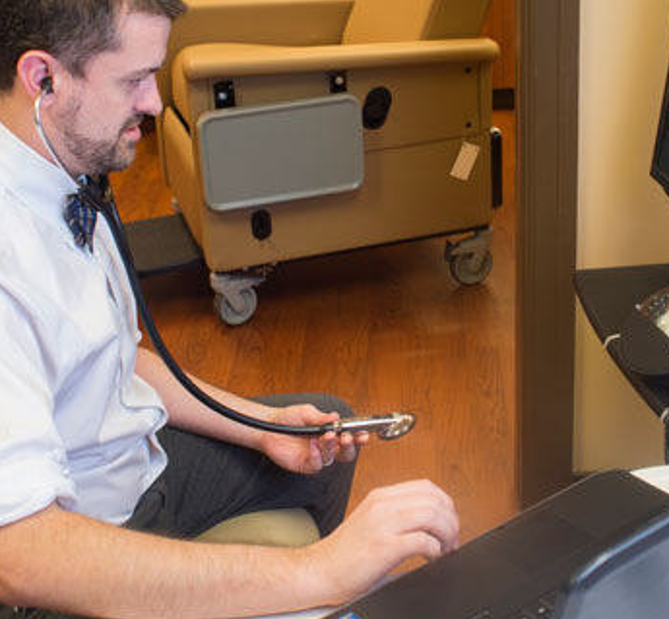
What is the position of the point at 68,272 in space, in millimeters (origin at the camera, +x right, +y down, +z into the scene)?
(-260, -36, 1188)

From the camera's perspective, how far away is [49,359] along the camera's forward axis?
1.14m

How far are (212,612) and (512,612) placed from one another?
234 mm

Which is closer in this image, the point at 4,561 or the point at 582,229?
the point at 4,561

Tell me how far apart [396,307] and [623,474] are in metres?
1.96

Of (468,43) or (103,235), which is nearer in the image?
(103,235)

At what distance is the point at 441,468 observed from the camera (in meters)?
2.29

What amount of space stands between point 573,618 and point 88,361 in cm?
71

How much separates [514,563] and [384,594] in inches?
4.3

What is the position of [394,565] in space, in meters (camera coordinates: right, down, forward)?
(0.05, 0.20, 0.94)

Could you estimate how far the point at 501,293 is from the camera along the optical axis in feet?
10.0

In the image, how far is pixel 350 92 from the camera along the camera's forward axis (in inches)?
110

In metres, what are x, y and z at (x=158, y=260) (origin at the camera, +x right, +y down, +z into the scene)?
(-0.44, -0.12, 3.00)

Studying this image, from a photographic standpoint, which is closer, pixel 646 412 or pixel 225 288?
pixel 646 412

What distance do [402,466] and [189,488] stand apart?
0.94m

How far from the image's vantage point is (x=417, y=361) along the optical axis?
8.95 ft

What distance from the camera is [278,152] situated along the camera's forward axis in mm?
2747

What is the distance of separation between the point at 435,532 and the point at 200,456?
0.55 meters

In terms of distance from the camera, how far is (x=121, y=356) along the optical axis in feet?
4.12

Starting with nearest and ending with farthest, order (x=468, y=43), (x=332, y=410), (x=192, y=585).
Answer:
(x=192, y=585) < (x=332, y=410) < (x=468, y=43)

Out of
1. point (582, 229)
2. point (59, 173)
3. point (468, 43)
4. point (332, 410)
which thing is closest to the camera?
point (59, 173)

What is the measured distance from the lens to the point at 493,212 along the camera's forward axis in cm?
320

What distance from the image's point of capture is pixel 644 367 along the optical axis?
135cm
